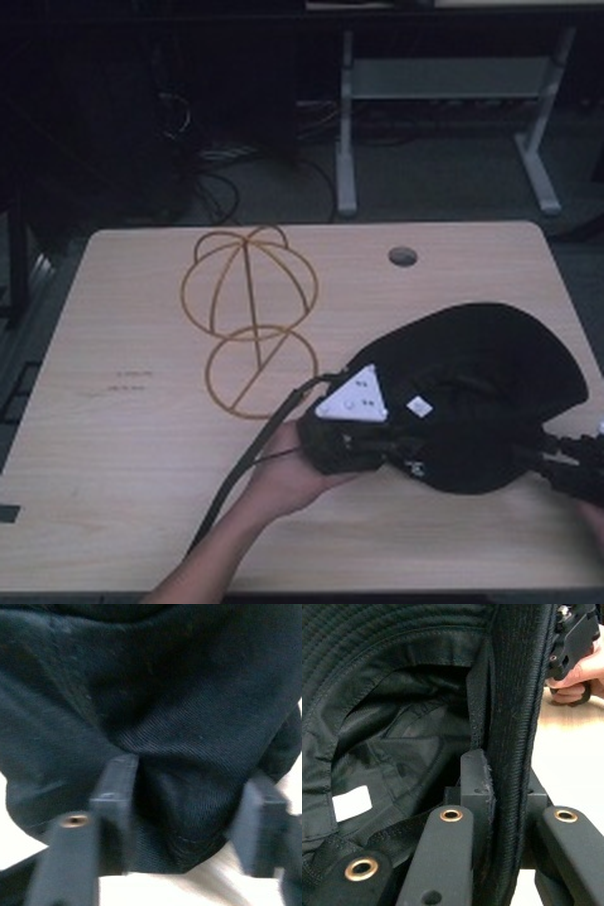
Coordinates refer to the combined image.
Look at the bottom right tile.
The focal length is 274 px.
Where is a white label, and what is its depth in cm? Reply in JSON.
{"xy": [351, 803], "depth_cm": 22.6}
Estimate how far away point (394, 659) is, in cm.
23.8
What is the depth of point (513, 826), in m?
0.08
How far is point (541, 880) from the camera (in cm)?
7.5
